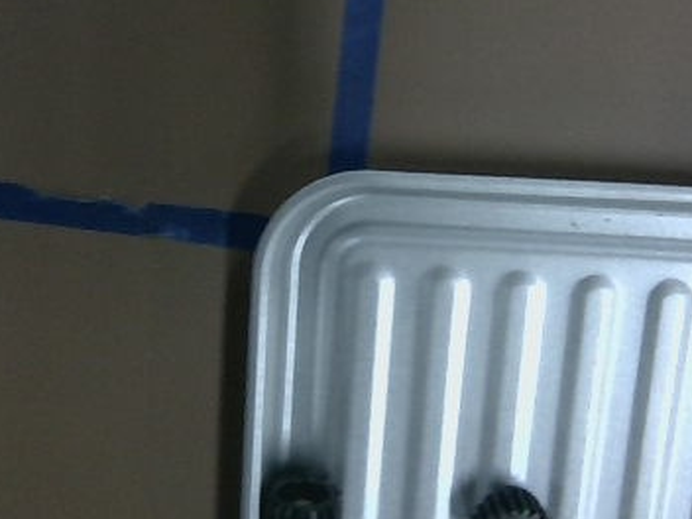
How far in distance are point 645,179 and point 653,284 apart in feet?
0.091

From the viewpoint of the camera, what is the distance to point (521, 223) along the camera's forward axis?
9.23 inches

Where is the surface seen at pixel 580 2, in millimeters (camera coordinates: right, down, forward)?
(59, -64, 223)

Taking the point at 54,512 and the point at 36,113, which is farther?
the point at 54,512

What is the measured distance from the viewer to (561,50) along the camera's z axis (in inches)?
8.89

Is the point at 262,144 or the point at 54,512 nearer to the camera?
the point at 262,144

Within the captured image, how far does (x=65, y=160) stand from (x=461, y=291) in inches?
4.31

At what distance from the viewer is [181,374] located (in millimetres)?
253

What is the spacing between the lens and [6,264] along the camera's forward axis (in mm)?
248

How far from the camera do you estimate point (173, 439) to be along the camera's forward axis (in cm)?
25.8

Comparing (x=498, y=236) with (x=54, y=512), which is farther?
(x=54, y=512)

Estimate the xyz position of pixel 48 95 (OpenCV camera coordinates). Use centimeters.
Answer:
(-7.7, -4.3, 23.7)

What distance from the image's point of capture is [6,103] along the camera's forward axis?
0.780 feet

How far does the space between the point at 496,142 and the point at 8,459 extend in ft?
0.532

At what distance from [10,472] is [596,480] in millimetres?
165

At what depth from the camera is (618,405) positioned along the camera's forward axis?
0.245 m

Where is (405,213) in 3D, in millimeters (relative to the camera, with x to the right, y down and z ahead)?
(16, -12, 234)

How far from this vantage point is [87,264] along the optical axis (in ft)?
0.810

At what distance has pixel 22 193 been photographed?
243 mm

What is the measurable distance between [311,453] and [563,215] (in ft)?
0.309

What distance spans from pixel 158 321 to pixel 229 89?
6.6 centimetres
